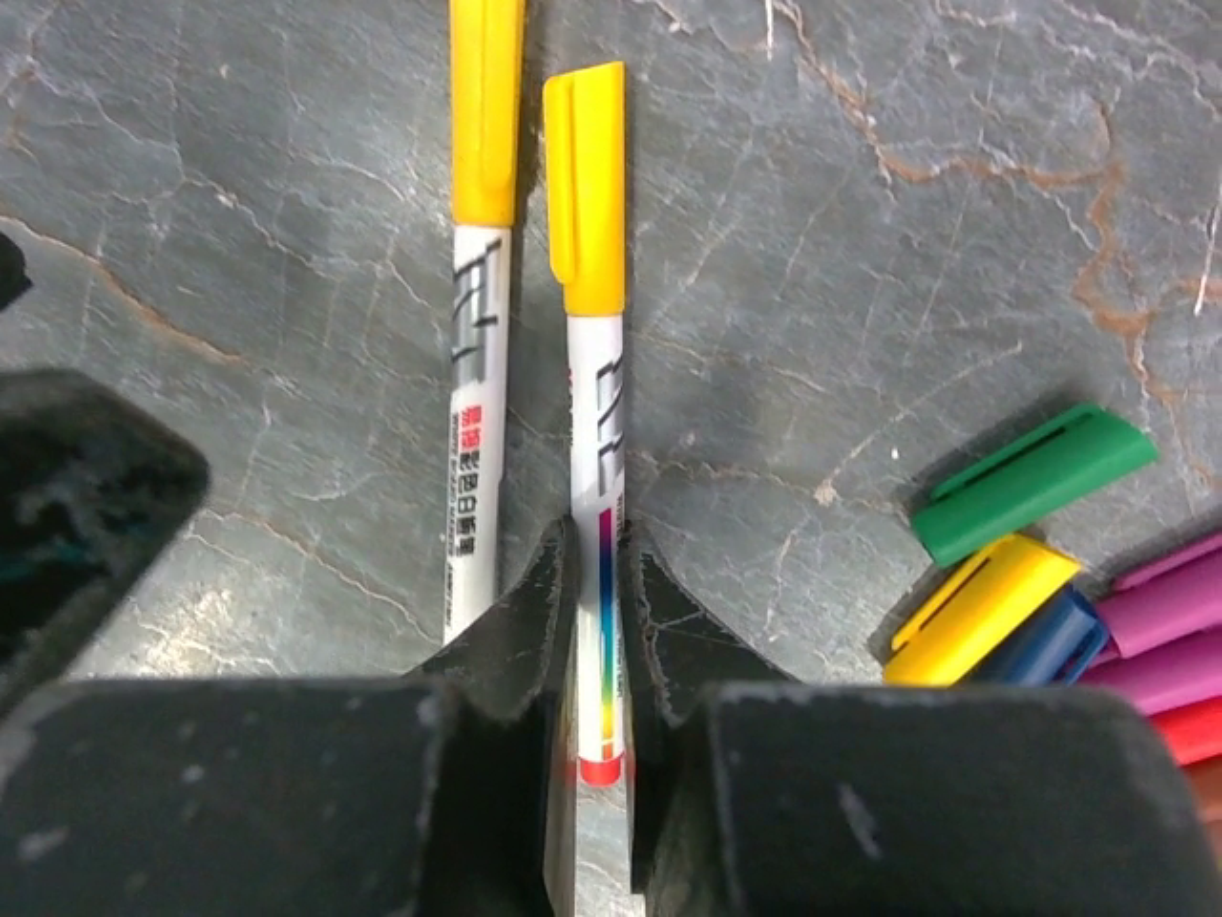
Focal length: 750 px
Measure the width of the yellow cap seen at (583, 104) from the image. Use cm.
1.3 centimeters
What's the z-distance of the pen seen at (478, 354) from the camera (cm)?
13.4 centimeters
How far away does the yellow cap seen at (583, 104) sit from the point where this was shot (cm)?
12.0 centimeters
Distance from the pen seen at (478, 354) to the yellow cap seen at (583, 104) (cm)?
4.5 centimeters
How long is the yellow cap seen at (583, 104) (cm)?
3.9 centimeters
